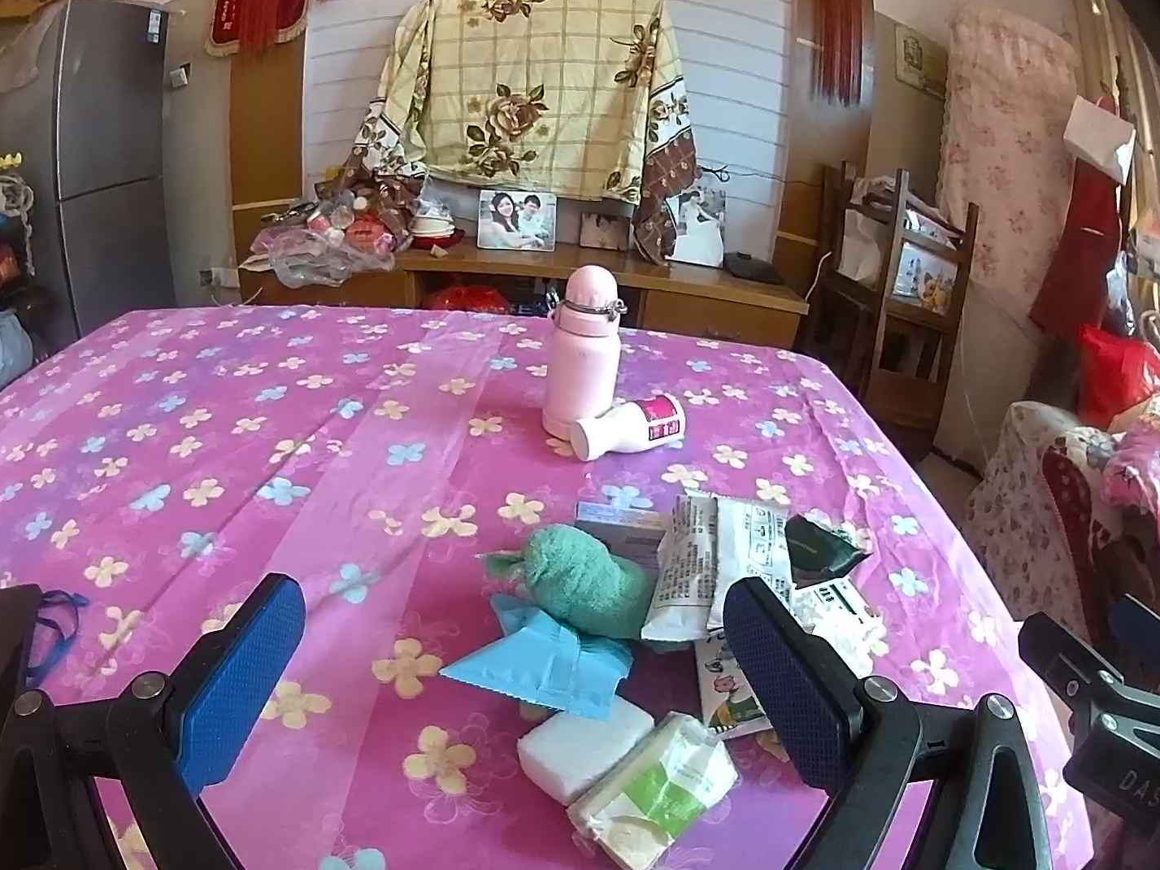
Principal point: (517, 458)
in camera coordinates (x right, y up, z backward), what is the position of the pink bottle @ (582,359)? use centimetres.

[6.1, 7.7, -44.6]

